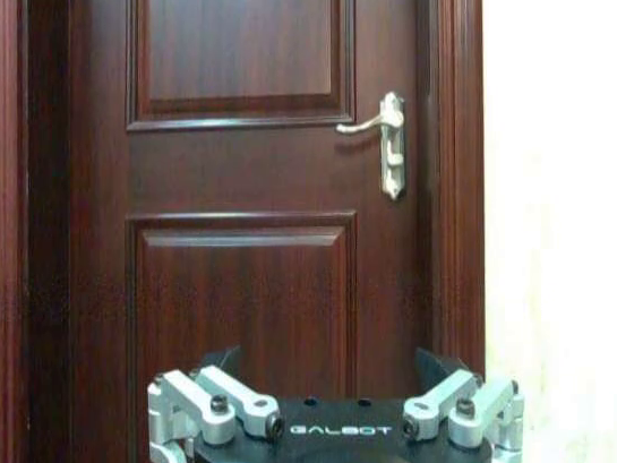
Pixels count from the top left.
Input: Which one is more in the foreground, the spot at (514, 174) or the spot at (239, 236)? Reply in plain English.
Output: The closer one is the spot at (514, 174).
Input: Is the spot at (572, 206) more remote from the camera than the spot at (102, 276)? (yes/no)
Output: No
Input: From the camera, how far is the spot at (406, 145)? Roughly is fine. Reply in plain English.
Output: I'd estimate 668mm.
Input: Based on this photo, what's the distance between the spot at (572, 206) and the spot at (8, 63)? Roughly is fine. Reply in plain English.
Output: Close to 912mm.
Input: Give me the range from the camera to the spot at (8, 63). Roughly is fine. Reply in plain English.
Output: About 602mm.
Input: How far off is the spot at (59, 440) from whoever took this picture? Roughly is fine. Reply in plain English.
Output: Estimated at 666mm.
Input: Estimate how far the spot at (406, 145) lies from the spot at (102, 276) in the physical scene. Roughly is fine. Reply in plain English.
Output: Around 600mm.
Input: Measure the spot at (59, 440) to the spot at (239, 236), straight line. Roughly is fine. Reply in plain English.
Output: Best guess: 429mm.
